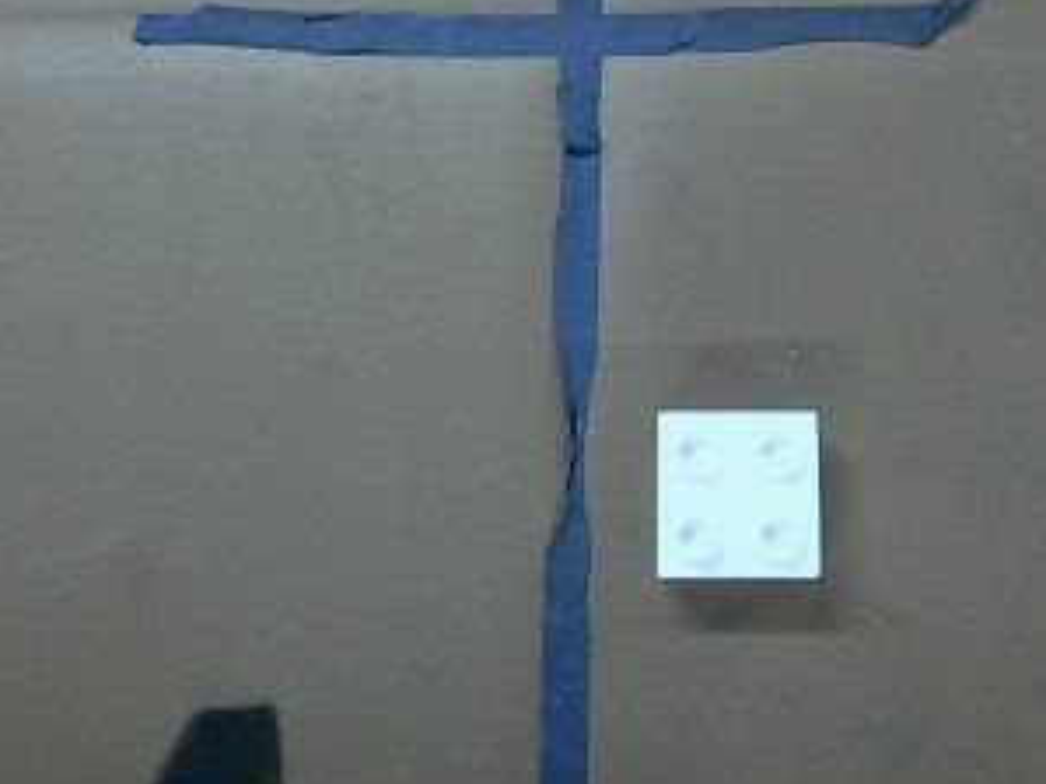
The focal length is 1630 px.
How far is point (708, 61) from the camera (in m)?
0.358
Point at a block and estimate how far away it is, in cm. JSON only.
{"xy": [736, 470], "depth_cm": 31.7}
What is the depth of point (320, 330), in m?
0.350
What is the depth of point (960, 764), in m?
0.320
